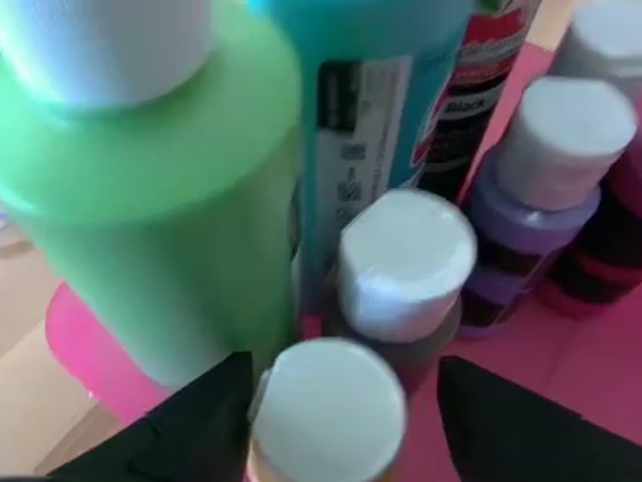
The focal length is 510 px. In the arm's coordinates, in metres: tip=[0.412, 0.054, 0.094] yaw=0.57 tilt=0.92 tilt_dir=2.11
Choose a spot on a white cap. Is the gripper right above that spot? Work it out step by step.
White cap: pixel (326, 421)
Spot straight below the gripper: (347, 374)
Error right in the image ≈ -0.007 m
Error up in the image ≈ -0.016 m
Image right, in the arm's axes = (cos(yaw), sin(yaw)) = (cos(0.57), sin(0.57)) = (0.842, 0.540)
Image up, in the arm's axes = (-sin(yaw), cos(yaw)) = (-0.540, 0.842)
Move = error right × image right + error up × image up = -0.007 × (0.842, 0.540) + (-0.016) × (-0.540, 0.842) = (0.003, -0.017) m
Goal = tip + move = (0.412, 0.054) + (0.003, -0.017) = (0.415, 0.037) m
Length of the move = √(0.003² + (-0.017)²) = 0.017 m
Lined up (within 0.02 m)? 0.017 < 0.02, so yes
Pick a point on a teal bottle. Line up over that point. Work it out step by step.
Teal bottle: pixel (382, 86)
Spot straight below the gripper: (347, 374)
Error right in the image ≈ 0.005 m
Error up in the image ≈ 0.044 m
Image right, in the arm's axes = (cos(yaw), sin(yaw)) = (cos(0.57), sin(0.57)) = (0.842, 0.540)
Image up, in the arm's axes = (-sin(yaw), cos(yaw)) = (-0.540, 0.842)
Move = error right × image right + error up × image up = 0.005 × (0.842, 0.540) + 0.044 × (-0.540, 0.842) = (-0.020, 0.040) m
Goal = tip + move = (0.412, 0.054) + (-0.020, 0.040) = (0.392, 0.094) m
Length of the move = √((-0.020)² + 0.040²) = 0.045 m
Lined up already (within 0.02 m)? 0.045 ≥ 0.02, so no
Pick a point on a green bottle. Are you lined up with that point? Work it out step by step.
Green bottle: pixel (147, 187)
Spot straight below the gripper: (347, 374)
Error right in the image ≈ -0.031 m
Error up in the image ≈ 0.000 m
Image right, in the arm's axes = (cos(yaw), sin(yaw)) = (cos(0.57), sin(0.57)) = (0.842, 0.540)
Image up, in the arm's axes = (-sin(yaw), cos(yaw)) = (-0.540, 0.842)
Move = error right × image right + error up × image up = -0.031 × (0.842, 0.540) + 0.000 × (-0.540, 0.842) = (-0.026, -0.017) m
Goal = tip + move = (0.412, 0.054) + (-0.026, -0.017) = (0.386, 0.037) m
Length of the move = √((-0.026)² + (-0.017)²) = 0.031 m
Lined up (within 0.02 m)? 0.031 ≥ 0.02, so no
